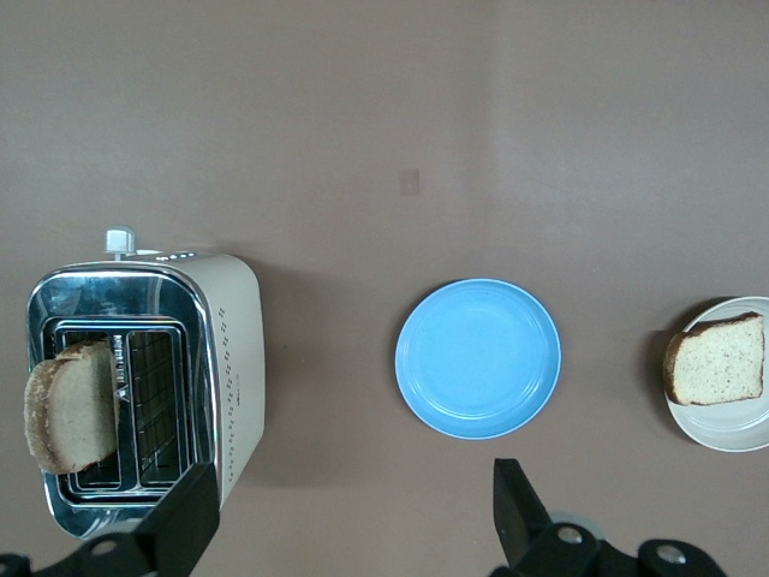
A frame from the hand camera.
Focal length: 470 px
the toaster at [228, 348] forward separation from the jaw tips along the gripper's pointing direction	0.258 m
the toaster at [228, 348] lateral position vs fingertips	left 0.135 m
